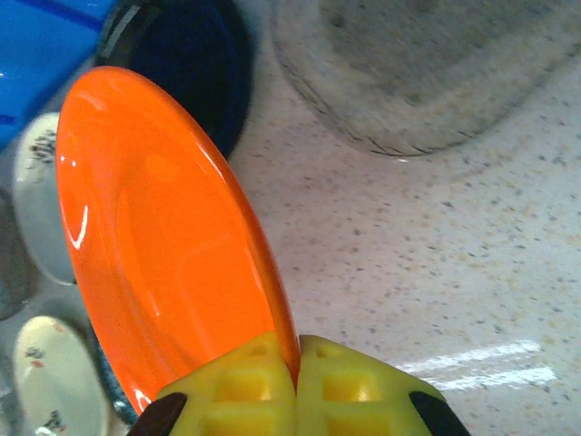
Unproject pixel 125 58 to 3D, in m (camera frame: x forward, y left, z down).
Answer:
(0.264, 0.124, -0.122)

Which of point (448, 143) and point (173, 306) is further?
point (448, 143)

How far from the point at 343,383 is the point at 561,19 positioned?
17.7cm

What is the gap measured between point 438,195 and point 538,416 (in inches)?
4.57

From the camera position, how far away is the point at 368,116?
0.19m

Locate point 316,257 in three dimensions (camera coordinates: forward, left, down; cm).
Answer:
(21.7, -1.5, 2.2)

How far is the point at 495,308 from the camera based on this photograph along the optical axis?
17.4cm

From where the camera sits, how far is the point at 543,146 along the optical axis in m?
0.16

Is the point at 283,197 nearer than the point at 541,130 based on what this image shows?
No

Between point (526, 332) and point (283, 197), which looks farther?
point (283, 197)

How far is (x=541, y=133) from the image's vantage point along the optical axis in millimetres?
158

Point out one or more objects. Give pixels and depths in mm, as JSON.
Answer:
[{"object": "orange-red plate", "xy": [154, 227], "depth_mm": 136}, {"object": "countertop", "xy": [437, 246], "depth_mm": 184}]

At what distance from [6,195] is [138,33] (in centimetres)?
26.1

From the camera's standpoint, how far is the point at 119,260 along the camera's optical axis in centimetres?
15.7

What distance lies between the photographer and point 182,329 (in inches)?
5.64

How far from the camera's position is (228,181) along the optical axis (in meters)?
0.07

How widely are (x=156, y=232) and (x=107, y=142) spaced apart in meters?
0.04

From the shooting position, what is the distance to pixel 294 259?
0.22 metres
